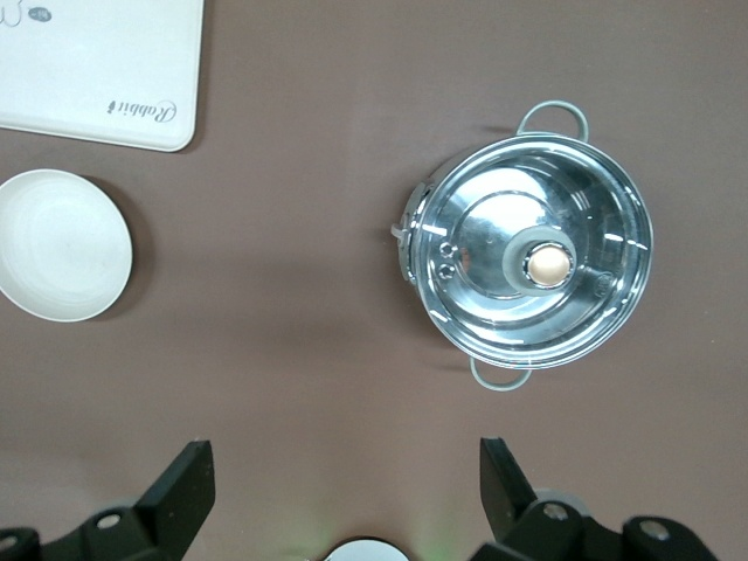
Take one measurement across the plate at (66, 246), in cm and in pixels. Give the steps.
Actual size ≈ 19.7 cm
Opposite edges: (66, 172), (66, 320)
Size in the image = 320 − 172 = 148 px
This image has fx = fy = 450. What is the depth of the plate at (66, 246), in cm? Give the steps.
Depth = focal length × actual size ÷ size in the image = 450 × 19.7 ÷ 148 = 59.9 cm
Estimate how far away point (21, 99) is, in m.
0.569
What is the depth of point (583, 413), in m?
0.624
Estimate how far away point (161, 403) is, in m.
0.644
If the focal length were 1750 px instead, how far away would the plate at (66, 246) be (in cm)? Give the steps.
Depth = focal length × actual size ÷ size in the image = 1750 × 19.7 ÷ 148 = 232.9 cm
